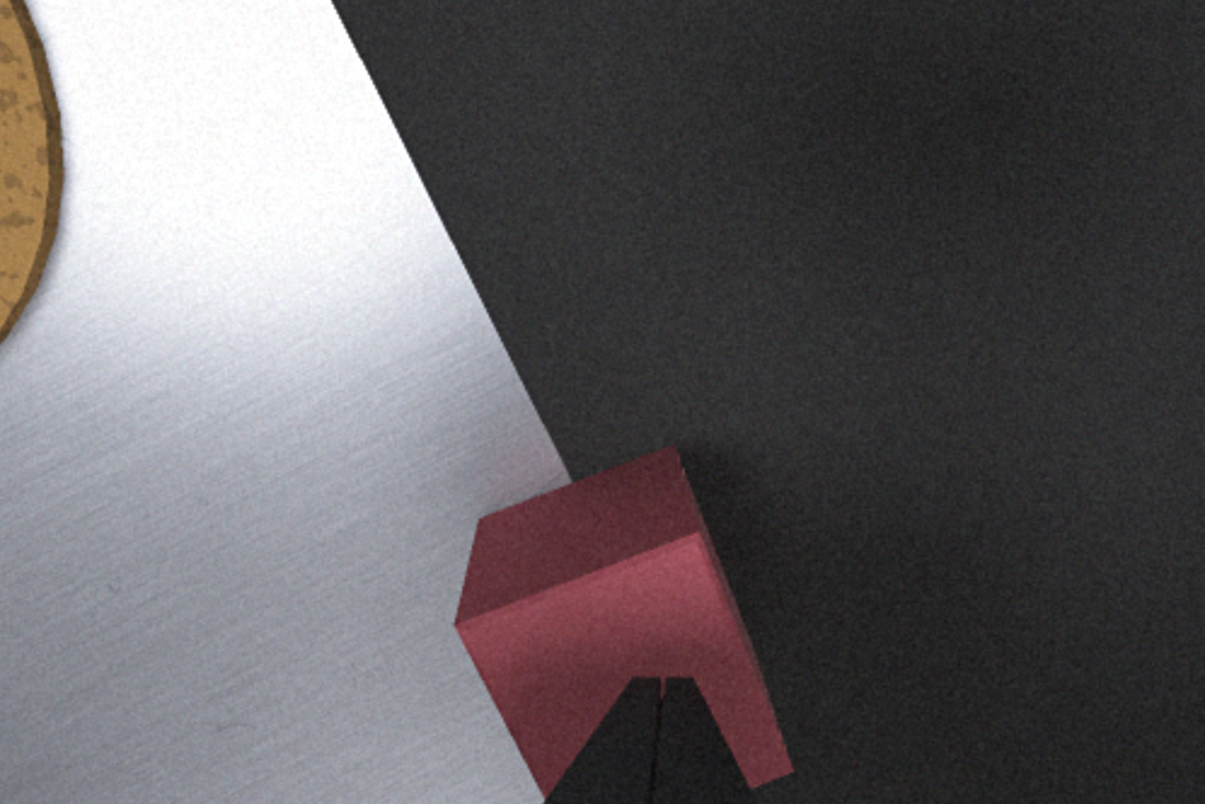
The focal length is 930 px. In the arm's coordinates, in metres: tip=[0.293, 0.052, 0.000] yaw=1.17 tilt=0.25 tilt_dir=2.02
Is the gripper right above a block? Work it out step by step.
Block: at (610, 616)
Where the gripper would land: (660, 673)
Offset right in the picture: about -0.007 m
Offset up in the picture: about 0.010 m
Picture right, in the arm's axes = (cos(yaw), sin(yaw)) = (cos(1.17), sin(1.17)) = (0.390, 0.921)
Picture up, in the arm's axes = (-sin(yaw), cos(yaw)) = (-0.921, 0.390)
Move = offset right * picture right + offset up * picture up = -0.007 * (0.390, 0.921) + 0.010 * (-0.921, 0.390) = (-0.012, -0.003) m
New position = tip + move = (0.293, 0.052) + (-0.012, -0.003) = (0.281, 0.049) m
Distance to move = sqrt((-0.012)^2 + (-0.003)^2) = 0.012 m
Lined up (within 0.02 m)? 0.012 < 0.02, so yes
